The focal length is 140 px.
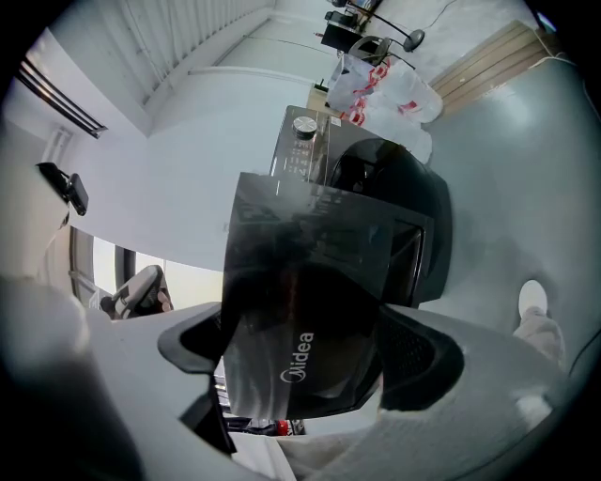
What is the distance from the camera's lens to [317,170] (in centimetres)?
33.6

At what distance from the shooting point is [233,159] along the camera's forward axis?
1.085 metres

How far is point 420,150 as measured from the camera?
2.011ft

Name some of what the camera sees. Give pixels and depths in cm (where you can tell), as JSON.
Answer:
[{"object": "washing machine", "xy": [395, 178]}, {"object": "knob", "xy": [303, 127], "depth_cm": 32.5}]

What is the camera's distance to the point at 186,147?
979mm

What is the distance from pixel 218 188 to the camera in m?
1.058

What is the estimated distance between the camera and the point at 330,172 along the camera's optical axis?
343 millimetres

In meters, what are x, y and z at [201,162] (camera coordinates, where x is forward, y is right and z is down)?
(1.020, -0.875, -0.634)

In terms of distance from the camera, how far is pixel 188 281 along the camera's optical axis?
1246 millimetres

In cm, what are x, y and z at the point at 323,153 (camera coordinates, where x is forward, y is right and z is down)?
(34.4, 5.9, -21.3)

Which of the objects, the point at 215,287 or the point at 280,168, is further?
the point at 215,287

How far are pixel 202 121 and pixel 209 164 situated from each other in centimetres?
54.0

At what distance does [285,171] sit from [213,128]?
1.372 m

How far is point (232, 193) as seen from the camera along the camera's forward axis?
1087 millimetres

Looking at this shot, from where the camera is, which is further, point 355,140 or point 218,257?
point 218,257

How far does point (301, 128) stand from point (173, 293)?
1920 millimetres

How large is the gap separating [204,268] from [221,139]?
1.150m
